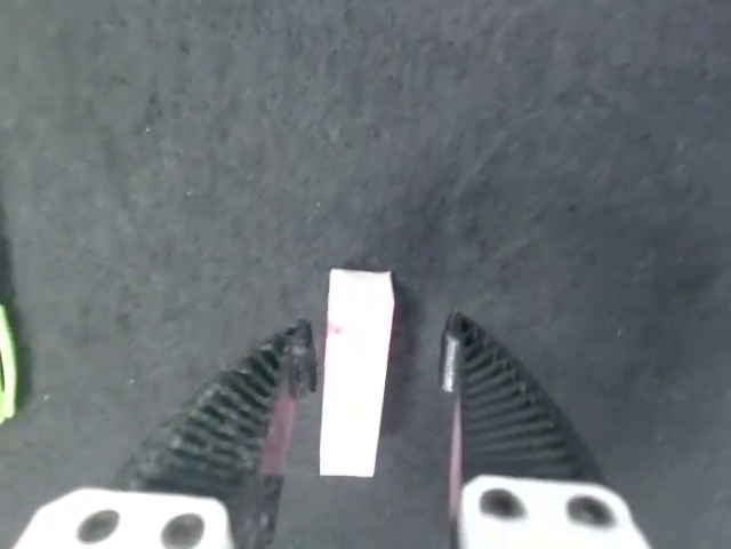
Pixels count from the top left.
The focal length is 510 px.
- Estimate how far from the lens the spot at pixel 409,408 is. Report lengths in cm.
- About 15.9 centimeters.
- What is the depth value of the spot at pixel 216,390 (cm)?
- 10.3 centimeters or so.
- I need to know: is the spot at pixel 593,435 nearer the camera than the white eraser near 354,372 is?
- no
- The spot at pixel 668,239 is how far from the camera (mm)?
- The camera is 140 millimeters from the spot at pixel 668,239.
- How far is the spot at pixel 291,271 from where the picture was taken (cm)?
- Approximately 14.1 centimeters.
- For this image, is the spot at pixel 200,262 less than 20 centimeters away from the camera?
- yes
